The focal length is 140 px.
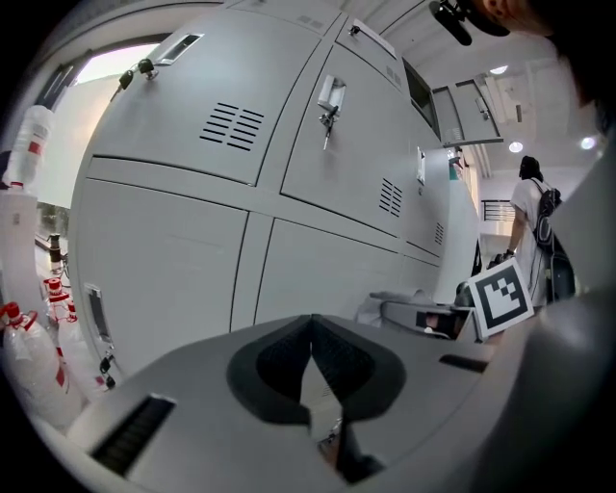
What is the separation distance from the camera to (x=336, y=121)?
192mm

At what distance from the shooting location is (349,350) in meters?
0.066

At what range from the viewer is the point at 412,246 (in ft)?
1.010

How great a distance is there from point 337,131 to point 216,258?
0.254 metres

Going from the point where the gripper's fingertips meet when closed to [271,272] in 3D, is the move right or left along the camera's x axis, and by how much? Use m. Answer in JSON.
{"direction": "left", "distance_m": 0.055}

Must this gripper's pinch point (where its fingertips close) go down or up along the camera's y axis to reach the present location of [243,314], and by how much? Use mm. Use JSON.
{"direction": "down", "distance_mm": 36}

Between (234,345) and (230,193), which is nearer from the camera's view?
(234,345)

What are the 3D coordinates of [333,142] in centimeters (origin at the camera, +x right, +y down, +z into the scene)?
(3.8, -15.9, 19.5)

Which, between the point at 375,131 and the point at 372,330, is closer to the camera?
the point at 372,330

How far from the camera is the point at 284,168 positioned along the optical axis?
0.171 m

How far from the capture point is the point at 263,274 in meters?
0.176

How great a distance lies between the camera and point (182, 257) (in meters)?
0.134

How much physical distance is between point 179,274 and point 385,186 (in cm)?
35.0

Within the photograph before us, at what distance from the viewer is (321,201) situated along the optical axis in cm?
19.8

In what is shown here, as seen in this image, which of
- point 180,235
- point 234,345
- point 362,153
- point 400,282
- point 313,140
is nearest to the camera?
point 234,345

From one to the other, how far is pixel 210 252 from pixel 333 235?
0.536 feet

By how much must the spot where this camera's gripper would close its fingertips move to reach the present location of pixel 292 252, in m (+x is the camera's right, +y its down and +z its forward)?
(-0.030, -0.045, 0.078)

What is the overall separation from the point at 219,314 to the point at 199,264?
68 millimetres

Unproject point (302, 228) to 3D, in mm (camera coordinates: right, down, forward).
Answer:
(-8, -23, 190)

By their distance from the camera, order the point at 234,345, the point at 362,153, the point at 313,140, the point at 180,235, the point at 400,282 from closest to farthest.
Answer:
the point at 234,345 < the point at 180,235 < the point at 313,140 < the point at 362,153 < the point at 400,282

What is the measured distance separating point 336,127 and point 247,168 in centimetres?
15.8

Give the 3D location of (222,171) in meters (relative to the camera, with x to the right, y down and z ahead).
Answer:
(-0.099, -0.085, 0.142)

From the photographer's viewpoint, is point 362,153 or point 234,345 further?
point 362,153

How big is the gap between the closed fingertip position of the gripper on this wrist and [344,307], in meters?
0.147

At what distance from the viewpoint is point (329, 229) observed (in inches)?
8.16

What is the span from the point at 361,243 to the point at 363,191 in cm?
8.8

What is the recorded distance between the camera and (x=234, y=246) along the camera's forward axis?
0.519ft
